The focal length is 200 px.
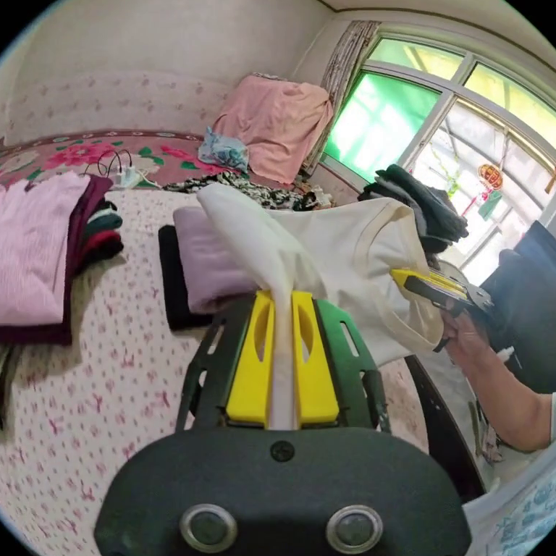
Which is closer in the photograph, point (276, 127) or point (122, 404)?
point (122, 404)

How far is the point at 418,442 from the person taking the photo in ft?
1.029

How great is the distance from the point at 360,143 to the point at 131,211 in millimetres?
1623

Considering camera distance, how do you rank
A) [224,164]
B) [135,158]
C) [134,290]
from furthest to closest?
[224,164]
[135,158]
[134,290]

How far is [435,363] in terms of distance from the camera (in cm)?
51.9

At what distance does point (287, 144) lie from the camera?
1.338 meters

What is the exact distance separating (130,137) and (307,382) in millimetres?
2105

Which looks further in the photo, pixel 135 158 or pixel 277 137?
pixel 277 137

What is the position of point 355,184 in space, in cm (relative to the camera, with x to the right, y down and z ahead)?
(55.1, -67.4, 132.2)

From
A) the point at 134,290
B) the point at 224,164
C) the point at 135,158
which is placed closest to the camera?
the point at 134,290

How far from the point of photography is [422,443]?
12.34 inches

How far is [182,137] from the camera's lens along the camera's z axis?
1.546 m

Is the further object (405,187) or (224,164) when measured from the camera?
(224,164)

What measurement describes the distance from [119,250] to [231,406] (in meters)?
0.438

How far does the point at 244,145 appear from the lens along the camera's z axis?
1.293 meters

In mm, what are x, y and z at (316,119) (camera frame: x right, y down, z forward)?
(282, -1206, 1273)

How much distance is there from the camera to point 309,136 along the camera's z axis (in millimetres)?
1347

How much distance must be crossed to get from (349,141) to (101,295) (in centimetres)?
183.5

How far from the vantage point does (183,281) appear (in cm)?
35.0

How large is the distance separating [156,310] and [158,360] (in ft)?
0.321

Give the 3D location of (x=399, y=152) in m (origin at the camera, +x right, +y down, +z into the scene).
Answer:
(0.828, -0.888, 1.117)

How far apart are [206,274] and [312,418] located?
0.288 m

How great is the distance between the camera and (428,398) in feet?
1.429
